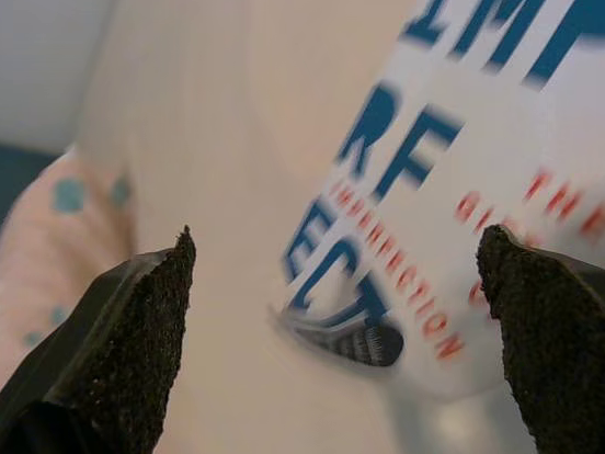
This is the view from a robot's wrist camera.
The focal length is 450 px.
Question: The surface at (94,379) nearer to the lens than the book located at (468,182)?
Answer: yes

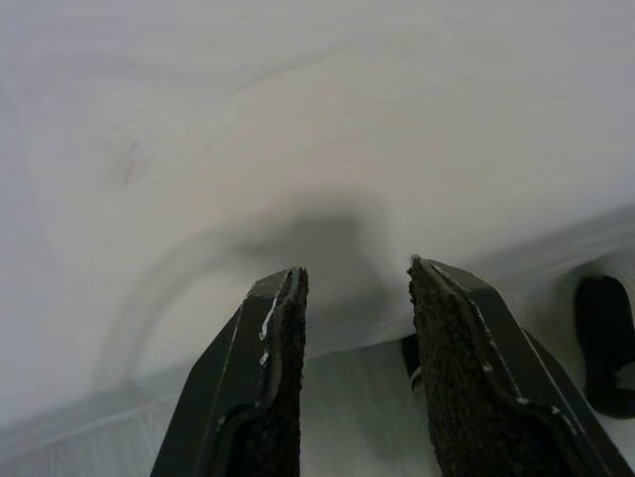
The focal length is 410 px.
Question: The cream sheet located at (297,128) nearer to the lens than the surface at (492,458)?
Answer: no

